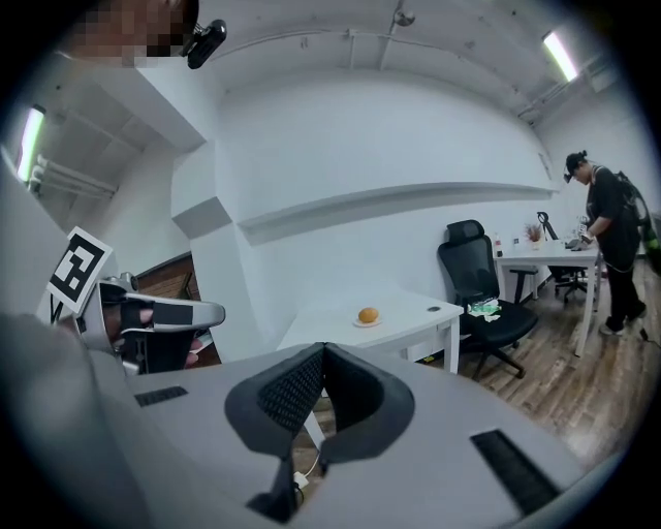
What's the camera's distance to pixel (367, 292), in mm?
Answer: Pixel (367, 292) sits about 1089 mm away.
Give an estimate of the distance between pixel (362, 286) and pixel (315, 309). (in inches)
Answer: It comes to 14 in.
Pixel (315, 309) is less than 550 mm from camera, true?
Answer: No
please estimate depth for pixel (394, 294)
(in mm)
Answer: Roughly 990 mm.
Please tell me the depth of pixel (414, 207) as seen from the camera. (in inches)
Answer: About 43 in from the camera.
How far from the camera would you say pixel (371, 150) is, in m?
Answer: 0.93 m, roughly.
